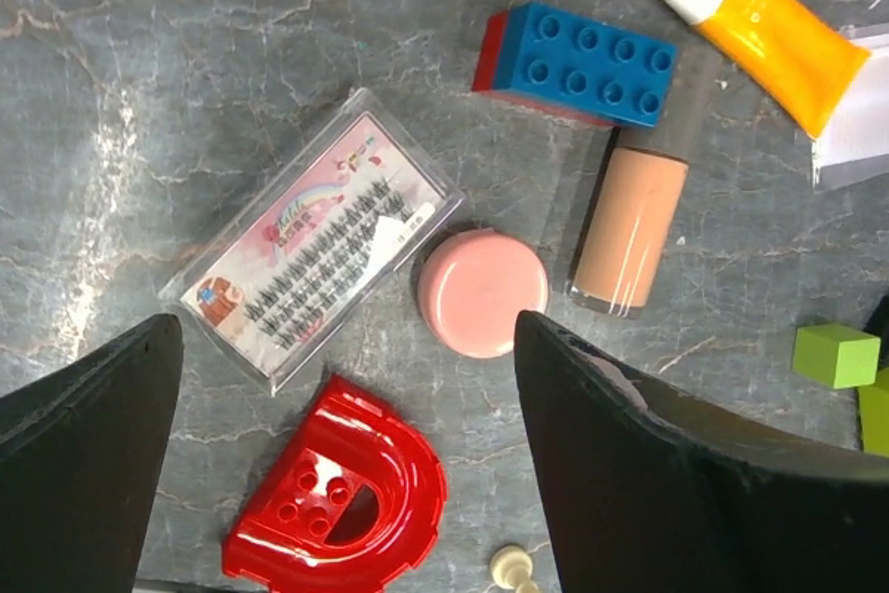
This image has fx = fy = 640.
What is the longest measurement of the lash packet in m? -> 0.115
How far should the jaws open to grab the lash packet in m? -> 0.063
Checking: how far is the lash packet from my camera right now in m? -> 0.267
